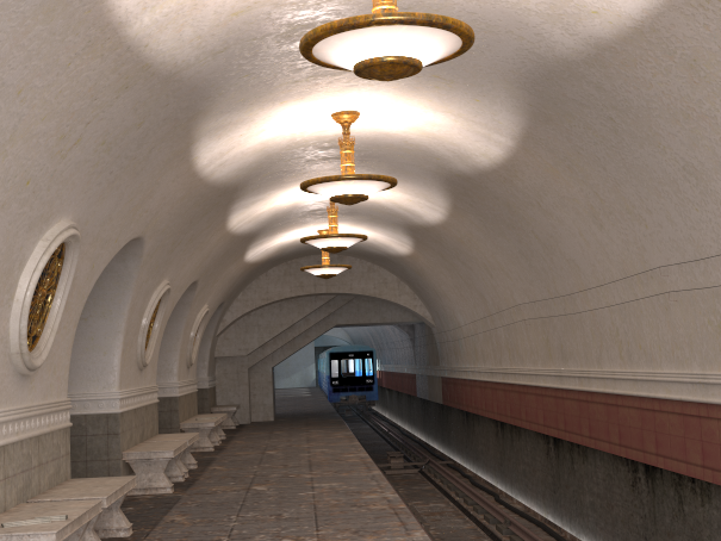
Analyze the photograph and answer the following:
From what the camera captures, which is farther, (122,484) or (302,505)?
(302,505)

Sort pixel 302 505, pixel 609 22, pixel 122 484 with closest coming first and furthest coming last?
pixel 609 22, pixel 122 484, pixel 302 505

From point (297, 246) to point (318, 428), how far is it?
4108mm

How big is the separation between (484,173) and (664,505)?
162 inches

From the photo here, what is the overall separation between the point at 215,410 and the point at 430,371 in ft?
20.6

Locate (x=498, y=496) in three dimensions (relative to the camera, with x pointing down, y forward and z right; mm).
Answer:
(3866, 18178, 2364)

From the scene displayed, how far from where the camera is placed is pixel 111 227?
9593 mm

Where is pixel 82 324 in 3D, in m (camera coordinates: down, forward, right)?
(0.63, 12.30, -3.25)

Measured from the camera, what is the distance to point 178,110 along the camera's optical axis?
8518 mm

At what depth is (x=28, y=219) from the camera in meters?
7.18

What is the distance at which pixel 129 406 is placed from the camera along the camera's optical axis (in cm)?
1305

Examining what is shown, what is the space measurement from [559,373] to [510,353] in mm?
3193

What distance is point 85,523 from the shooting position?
23.9 feet

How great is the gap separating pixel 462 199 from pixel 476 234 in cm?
142

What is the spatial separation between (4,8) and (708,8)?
12.6ft

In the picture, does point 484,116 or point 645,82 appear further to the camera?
point 484,116

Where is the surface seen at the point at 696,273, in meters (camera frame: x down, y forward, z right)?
(0.02, 8.79, 2.77)

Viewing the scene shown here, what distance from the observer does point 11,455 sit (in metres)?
7.69

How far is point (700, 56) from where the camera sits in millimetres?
6604

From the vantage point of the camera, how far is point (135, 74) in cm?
709

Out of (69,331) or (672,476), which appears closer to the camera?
(69,331)

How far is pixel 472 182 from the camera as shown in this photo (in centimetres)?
1289

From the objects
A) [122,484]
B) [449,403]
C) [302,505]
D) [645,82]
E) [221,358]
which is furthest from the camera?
[221,358]
